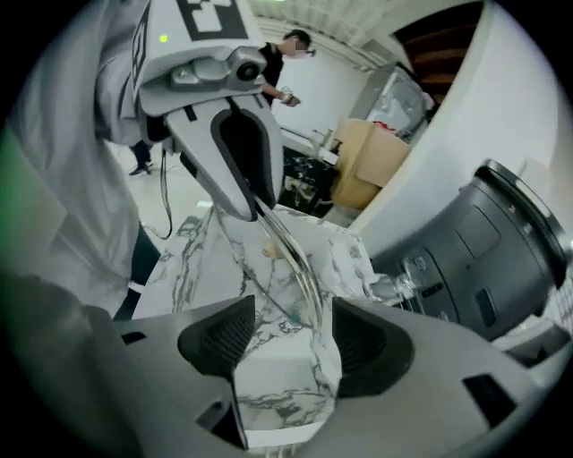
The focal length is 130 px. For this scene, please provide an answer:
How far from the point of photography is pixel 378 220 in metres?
0.707

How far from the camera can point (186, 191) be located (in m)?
1.385

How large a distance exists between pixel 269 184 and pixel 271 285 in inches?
13.54

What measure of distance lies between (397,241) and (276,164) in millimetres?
1094

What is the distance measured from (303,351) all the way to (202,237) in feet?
1.265

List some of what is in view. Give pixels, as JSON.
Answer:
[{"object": "person", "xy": [273, 63]}]

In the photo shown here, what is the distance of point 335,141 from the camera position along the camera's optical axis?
689 millimetres

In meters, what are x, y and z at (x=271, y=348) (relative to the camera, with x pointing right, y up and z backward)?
(-0.047, -0.297, -0.277)

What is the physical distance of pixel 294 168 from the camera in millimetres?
735

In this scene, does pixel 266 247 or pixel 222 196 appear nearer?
pixel 222 196

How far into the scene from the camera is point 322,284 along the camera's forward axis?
373mm

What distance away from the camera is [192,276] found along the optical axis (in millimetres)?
247

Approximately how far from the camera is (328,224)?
1.305ft

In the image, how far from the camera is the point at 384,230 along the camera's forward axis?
764 mm

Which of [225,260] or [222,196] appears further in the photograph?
[225,260]

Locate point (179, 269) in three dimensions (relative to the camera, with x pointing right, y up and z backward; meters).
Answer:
(-0.180, -0.063, -0.180)

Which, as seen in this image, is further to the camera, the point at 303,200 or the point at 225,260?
the point at 303,200

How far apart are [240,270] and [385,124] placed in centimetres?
140.1
